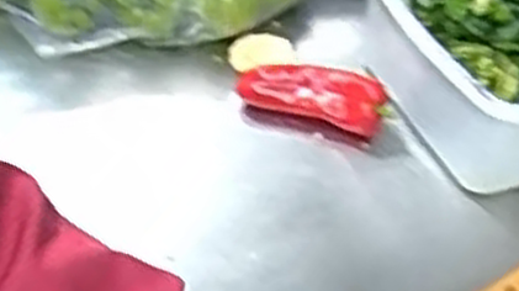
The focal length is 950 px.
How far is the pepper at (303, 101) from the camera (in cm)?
75.3
